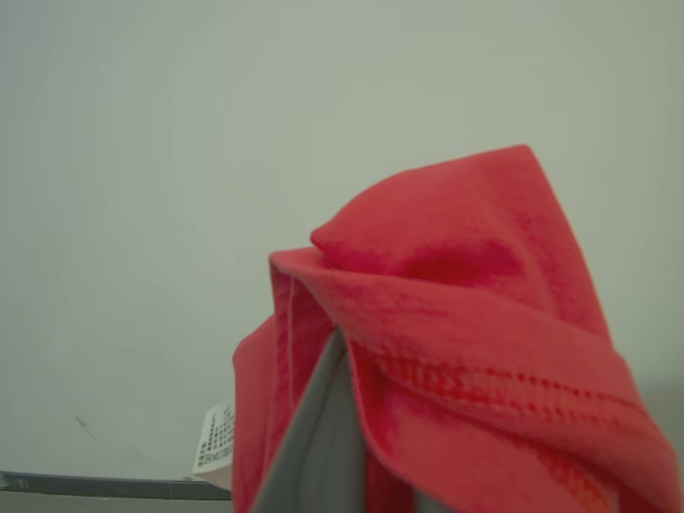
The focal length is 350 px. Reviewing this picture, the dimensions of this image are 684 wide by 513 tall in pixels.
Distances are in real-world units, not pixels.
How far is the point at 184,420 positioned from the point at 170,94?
22.81 inches

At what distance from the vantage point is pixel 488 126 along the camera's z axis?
532 mm

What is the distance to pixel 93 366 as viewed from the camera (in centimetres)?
66.3

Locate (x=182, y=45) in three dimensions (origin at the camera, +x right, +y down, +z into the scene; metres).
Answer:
(-0.226, -0.301, 0.513)

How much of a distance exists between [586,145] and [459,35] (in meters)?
0.271

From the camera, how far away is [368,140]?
1.782 ft

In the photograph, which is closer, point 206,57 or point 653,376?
point 206,57

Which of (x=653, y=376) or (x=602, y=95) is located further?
(x=653, y=376)

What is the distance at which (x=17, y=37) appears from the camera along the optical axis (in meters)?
0.510

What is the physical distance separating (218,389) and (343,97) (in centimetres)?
55.8

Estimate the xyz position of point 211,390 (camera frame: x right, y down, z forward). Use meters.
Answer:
(-0.239, 0.249, 0.677)

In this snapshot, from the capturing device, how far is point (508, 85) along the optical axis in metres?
0.516

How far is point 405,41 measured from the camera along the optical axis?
0.504 meters

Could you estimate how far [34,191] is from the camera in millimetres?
574

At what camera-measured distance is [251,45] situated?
51.1cm

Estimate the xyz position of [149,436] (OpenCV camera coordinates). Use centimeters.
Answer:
(-37.1, 35.0, 70.9)

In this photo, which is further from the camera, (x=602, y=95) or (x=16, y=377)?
(x=16, y=377)

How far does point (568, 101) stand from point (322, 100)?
0.385 m

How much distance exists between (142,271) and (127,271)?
0.96 inches

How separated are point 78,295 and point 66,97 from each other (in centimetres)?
31.4

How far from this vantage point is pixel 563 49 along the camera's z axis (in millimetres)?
499
